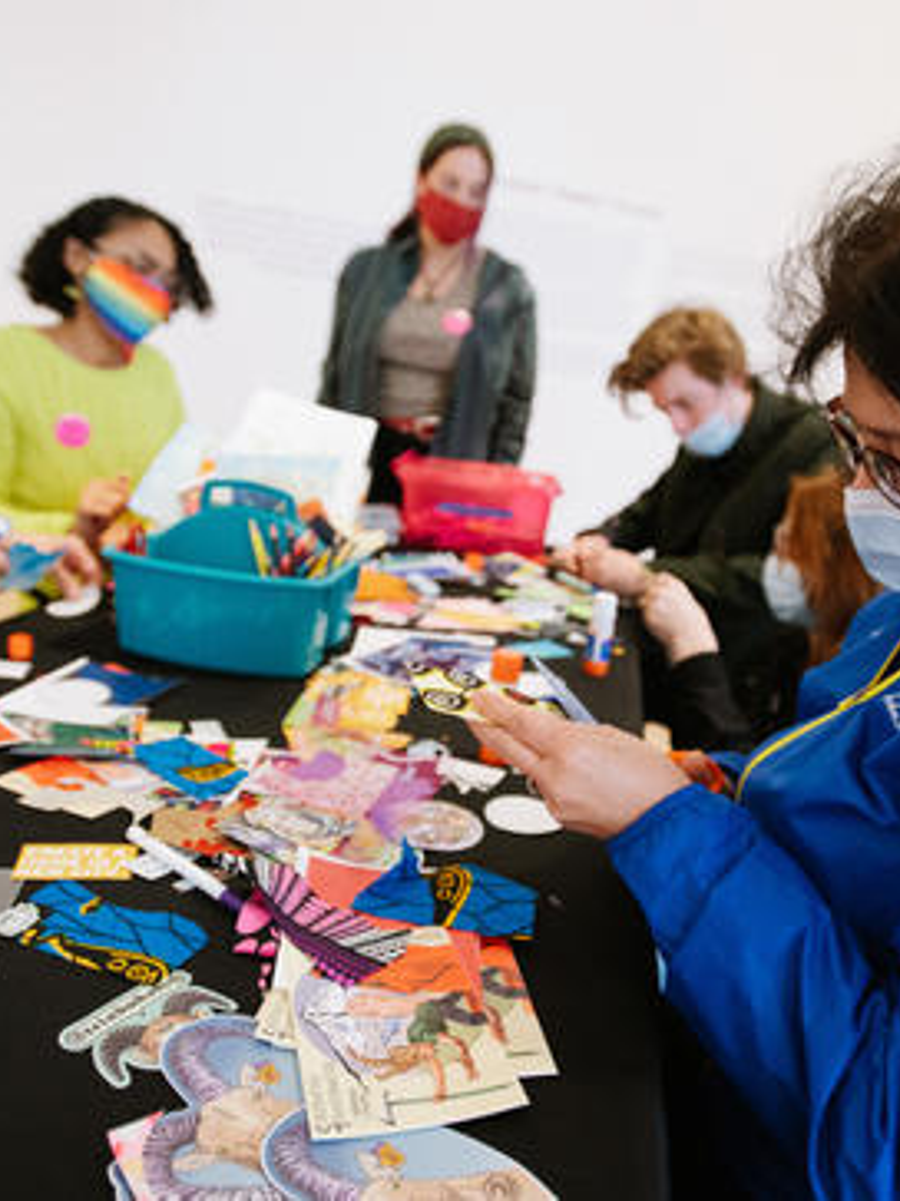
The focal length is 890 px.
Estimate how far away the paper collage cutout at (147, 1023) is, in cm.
63.2
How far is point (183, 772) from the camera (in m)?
1.011
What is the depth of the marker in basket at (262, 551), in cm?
129.7
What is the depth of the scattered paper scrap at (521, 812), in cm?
100.0
